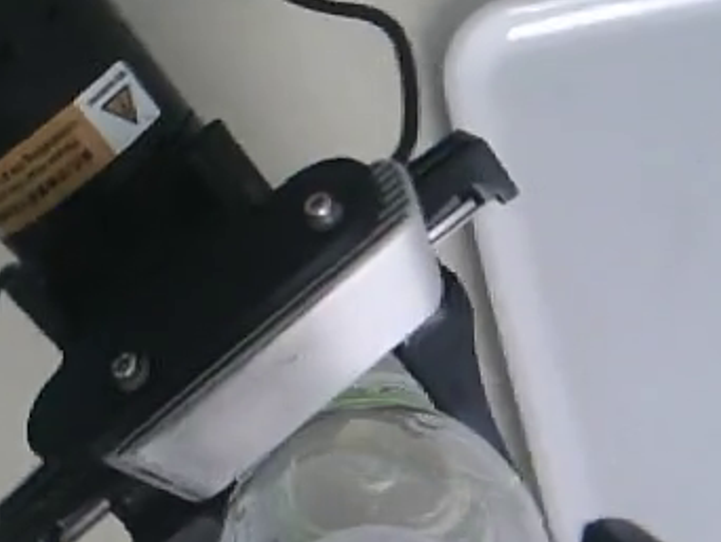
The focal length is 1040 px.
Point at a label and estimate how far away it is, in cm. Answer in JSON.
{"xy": [114, 112], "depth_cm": 22.8}
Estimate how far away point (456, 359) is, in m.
0.27
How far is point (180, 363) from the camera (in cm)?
18.5
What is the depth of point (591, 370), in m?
0.37
